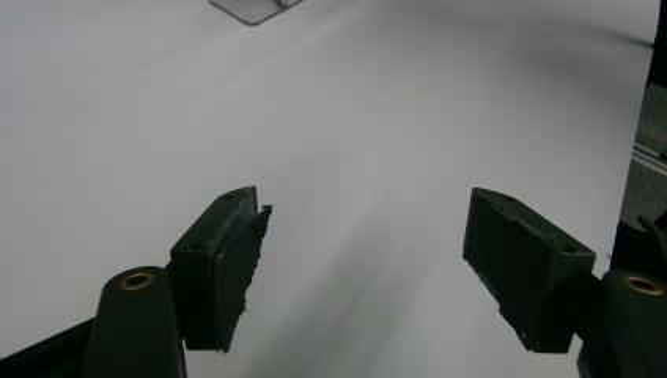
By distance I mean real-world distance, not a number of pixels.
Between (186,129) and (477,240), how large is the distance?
192 millimetres

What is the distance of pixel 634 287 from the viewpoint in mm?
64

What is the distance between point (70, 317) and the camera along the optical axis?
15.6 cm

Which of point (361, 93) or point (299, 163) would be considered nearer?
point (299, 163)

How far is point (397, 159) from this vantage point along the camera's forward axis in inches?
8.88

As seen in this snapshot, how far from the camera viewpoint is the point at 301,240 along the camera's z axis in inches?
7.41

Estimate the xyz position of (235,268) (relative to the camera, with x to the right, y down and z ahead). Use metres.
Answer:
(-0.023, 0.018, 0.078)

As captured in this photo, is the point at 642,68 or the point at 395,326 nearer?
the point at 395,326

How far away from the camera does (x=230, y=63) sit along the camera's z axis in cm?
25.9

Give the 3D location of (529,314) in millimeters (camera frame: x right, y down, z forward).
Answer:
(44, 28, 76)

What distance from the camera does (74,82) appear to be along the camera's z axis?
233 mm

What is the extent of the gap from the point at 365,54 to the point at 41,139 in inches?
9.14

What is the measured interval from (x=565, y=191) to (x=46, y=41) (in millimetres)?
386

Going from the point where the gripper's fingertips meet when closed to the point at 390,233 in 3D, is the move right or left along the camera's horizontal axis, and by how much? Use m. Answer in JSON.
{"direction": "right", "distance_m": 0.023}

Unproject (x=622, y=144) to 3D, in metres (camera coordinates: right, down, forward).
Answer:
(0.219, -0.034, 0.257)

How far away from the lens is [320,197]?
20.4cm

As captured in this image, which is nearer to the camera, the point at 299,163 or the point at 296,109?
the point at 299,163

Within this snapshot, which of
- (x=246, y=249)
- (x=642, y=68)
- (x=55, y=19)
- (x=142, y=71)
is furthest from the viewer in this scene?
(x=642, y=68)

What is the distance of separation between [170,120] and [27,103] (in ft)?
0.301

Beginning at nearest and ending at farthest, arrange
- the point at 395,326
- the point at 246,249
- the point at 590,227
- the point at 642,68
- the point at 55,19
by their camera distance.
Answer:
the point at 246,249
the point at 395,326
the point at 590,227
the point at 55,19
the point at 642,68

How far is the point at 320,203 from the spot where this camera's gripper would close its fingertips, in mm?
90

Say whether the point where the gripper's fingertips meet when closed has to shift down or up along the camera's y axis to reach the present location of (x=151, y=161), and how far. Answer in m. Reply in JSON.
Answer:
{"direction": "up", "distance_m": 0.024}

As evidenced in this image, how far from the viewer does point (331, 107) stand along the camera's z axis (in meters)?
0.245

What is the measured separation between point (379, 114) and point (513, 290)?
0.183 meters

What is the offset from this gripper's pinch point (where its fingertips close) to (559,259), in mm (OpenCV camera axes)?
(36, 7, -45)

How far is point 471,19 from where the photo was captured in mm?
329

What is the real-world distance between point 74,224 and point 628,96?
41.5 centimetres
